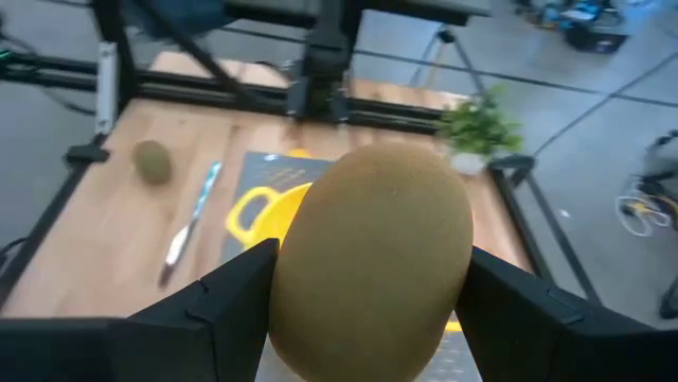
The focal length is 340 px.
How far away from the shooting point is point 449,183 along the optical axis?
0.286 ft

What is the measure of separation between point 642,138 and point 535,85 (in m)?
0.86

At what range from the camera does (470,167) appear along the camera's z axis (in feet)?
2.14

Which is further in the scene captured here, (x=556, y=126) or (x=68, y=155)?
(x=556, y=126)

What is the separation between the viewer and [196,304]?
0.06 metres

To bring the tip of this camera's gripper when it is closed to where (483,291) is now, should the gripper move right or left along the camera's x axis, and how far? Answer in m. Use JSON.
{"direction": "right", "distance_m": 0.025}

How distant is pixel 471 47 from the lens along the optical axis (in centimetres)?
315.0

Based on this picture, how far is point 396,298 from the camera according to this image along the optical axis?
0.260 ft

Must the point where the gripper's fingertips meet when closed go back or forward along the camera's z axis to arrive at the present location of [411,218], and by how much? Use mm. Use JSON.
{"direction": "back", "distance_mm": 29}

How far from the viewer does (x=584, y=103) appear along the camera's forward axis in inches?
110.59

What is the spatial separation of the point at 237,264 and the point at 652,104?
13.521 feet

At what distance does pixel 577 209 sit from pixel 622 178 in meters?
0.58

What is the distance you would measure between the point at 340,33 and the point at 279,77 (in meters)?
0.20

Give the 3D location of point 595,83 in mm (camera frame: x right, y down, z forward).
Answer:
(2353, -995, 3082)

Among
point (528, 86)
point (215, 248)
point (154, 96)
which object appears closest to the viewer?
point (215, 248)

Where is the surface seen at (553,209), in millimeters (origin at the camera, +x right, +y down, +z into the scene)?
(1220, 91, 1915)

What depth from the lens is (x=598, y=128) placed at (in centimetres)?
258.3

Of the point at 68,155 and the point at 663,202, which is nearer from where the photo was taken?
the point at 68,155

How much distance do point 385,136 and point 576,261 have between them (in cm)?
153.5

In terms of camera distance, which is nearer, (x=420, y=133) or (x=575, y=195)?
(x=420, y=133)

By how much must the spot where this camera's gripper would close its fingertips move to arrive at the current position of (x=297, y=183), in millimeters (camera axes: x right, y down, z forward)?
(-55, -30, 282)

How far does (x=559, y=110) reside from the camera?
2.65m

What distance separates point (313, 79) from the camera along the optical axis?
2.144ft

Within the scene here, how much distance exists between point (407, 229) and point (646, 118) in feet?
12.40

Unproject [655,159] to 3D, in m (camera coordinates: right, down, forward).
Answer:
(2.272, -0.239, 2.424)

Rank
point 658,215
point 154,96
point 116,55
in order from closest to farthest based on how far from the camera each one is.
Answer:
point 116,55, point 154,96, point 658,215

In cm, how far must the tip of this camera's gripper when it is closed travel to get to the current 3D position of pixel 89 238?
49.5
